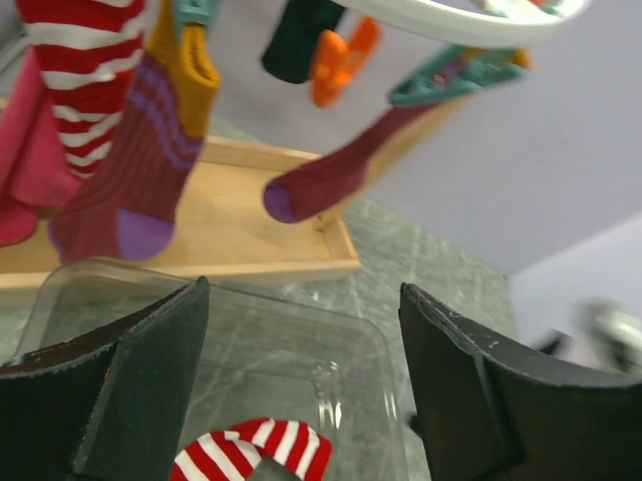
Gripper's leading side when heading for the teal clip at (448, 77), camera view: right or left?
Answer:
right
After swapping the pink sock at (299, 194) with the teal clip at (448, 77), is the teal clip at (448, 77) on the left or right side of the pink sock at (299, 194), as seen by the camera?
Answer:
left
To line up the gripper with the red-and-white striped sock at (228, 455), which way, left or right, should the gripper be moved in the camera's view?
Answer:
left
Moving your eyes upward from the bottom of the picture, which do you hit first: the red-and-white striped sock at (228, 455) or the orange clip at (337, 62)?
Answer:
the red-and-white striped sock
